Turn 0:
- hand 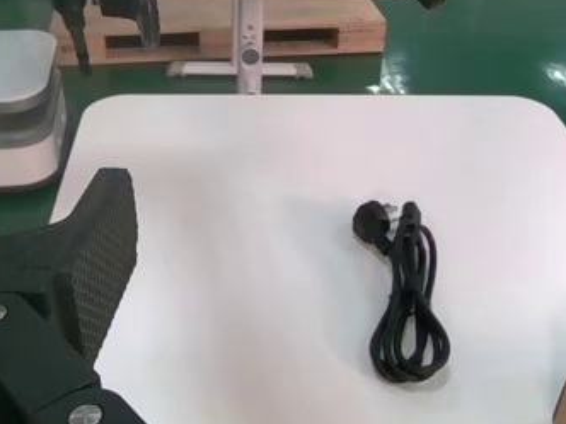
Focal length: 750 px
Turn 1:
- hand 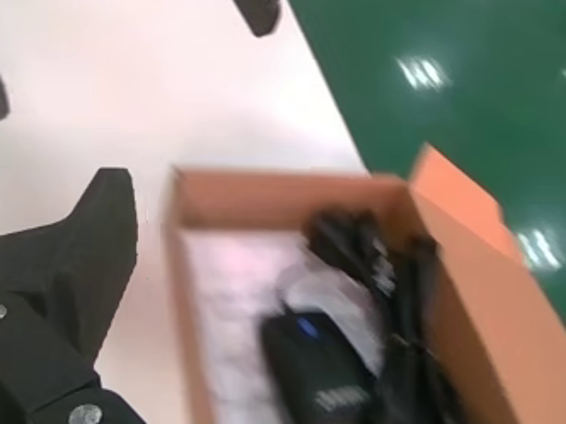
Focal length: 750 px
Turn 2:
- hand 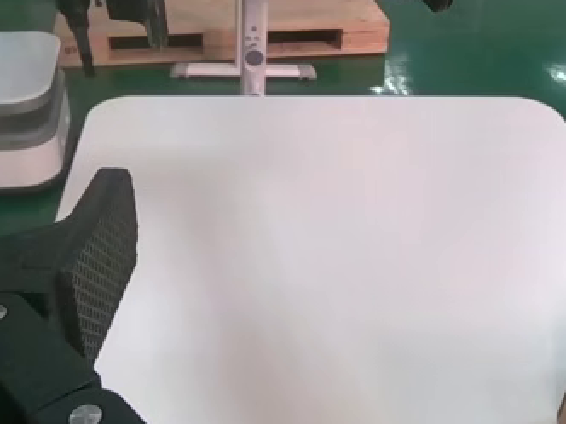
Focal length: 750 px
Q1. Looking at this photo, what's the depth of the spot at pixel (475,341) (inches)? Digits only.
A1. 23.8

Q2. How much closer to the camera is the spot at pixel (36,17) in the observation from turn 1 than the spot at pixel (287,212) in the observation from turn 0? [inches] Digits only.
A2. 4.1

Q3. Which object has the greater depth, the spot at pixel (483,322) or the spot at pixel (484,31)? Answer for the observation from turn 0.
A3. spot at pixel (484,31)

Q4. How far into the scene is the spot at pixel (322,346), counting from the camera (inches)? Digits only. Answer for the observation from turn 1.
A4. 18.3

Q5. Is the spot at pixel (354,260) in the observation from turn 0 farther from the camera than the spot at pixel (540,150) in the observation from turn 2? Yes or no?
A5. No.

